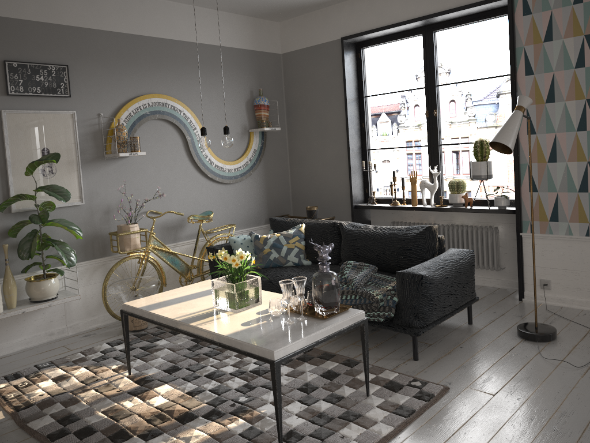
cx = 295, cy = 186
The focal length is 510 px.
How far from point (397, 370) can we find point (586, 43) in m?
2.88

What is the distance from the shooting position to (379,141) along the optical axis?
42.0m

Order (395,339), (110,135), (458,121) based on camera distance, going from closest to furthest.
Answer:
1. (395,339)
2. (110,135)
3. (458,121)

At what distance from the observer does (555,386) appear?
9.45 ft

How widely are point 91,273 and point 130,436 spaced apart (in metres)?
2.16

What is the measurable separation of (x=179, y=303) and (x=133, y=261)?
1.71m

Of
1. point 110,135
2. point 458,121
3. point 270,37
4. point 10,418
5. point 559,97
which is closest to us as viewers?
point 10,418

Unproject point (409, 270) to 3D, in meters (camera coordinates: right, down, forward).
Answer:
(0.76, 0.56, 3.39)

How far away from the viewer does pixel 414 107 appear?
39530 mm

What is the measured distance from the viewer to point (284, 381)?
124 inches

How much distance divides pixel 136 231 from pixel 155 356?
4.03ft

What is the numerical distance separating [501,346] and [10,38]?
4.33 metres

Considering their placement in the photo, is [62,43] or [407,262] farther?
[62,43]

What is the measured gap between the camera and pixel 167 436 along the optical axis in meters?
2.60

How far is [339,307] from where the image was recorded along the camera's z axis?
2937 mm

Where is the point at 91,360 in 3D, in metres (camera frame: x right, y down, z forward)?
(-1.48, 1.26, 3.69)

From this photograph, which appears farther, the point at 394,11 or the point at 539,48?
the point at 394,11

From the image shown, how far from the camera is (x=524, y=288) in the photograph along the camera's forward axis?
445 cm

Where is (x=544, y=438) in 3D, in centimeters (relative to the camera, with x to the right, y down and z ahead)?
(117, 118, 239)

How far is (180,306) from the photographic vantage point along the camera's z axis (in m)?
3.17

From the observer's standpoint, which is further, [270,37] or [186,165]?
[270,37]

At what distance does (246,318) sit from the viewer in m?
2.86

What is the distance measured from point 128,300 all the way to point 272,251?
1272 millimetres
